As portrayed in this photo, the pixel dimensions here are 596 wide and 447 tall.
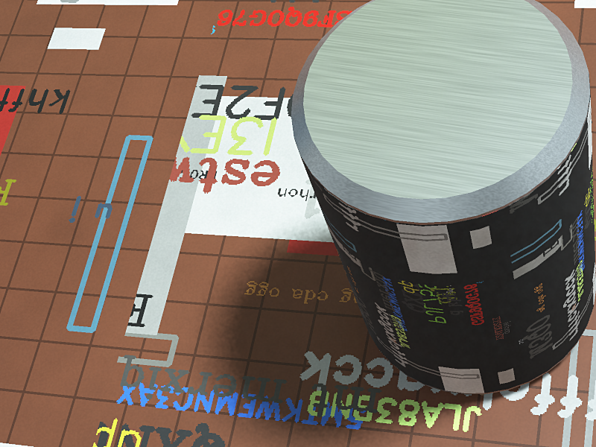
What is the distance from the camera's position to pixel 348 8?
0.465m

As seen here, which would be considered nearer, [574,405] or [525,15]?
[525,15]

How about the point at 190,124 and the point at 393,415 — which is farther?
the point at 190,124

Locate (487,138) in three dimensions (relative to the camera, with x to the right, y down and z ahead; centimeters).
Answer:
(4.5, -2.0, 28.9)

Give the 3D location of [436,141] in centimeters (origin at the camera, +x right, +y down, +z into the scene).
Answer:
(3.3, -2.0, 29.1)

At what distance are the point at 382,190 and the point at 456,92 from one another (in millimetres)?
32

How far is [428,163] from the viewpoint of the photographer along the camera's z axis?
28.9 cm

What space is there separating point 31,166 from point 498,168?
0.228 m

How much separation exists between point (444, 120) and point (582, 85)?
3.4cm

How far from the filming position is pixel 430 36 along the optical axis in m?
0.308

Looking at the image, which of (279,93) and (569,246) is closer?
(569,246)

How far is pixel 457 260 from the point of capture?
0.982 feet

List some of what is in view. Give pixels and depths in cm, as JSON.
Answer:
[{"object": "can", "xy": [456, 183], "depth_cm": 28.4}]

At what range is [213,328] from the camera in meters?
0.406

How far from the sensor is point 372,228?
296 mm

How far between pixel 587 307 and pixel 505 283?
0.061m

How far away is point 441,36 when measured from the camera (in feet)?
1.008

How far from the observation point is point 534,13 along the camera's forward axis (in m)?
0.305
